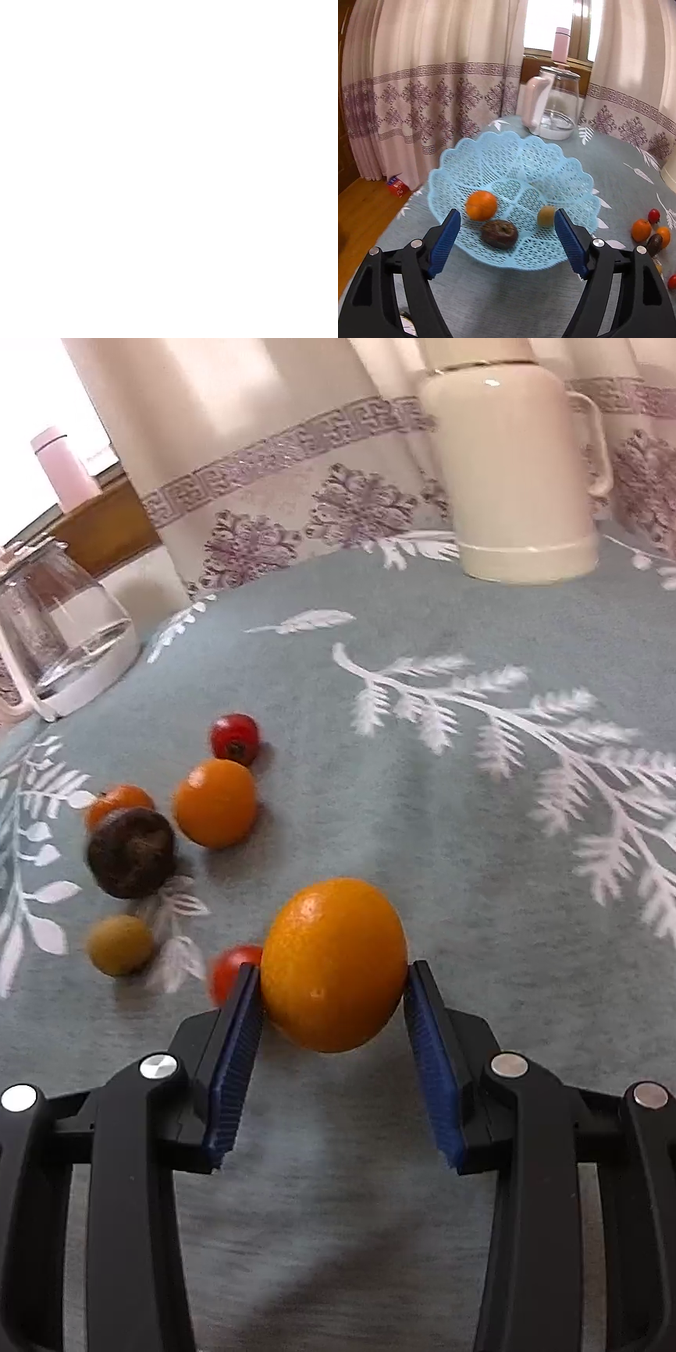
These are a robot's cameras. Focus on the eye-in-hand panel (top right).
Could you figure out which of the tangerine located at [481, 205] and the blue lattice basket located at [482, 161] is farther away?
The blue lattice basket.
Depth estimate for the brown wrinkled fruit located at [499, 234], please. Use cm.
Approximately 15.8 centimetres.
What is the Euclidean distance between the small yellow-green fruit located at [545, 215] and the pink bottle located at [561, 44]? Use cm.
Approximately 62.7 centimetres.
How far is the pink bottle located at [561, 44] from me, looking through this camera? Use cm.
Approximately 45.3 centimetres.
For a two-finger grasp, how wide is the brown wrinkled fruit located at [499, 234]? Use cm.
Approximately 4.0 centimetres.
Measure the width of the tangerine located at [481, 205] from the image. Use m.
Approximately 0.039 metres.
